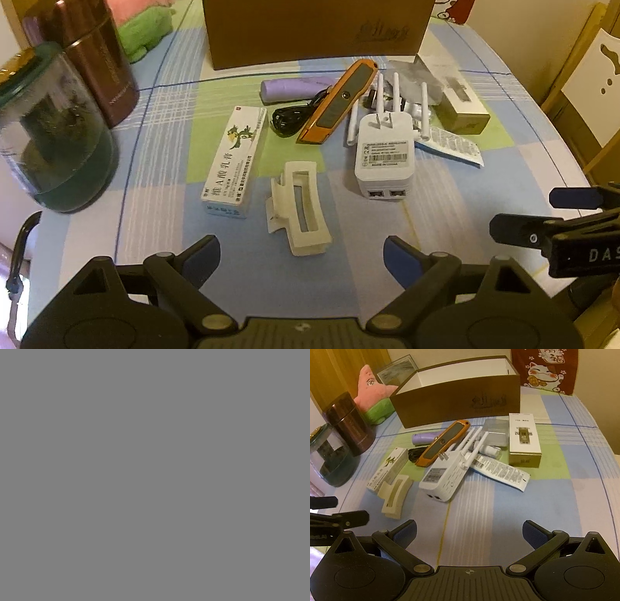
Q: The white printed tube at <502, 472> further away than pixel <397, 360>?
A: no
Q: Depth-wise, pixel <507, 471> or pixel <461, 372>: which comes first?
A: pixel <507, 471>
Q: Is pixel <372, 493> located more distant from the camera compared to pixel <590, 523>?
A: yes
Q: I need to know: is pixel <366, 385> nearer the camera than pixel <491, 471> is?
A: no
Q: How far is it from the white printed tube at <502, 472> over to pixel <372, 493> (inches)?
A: 11.4 inches
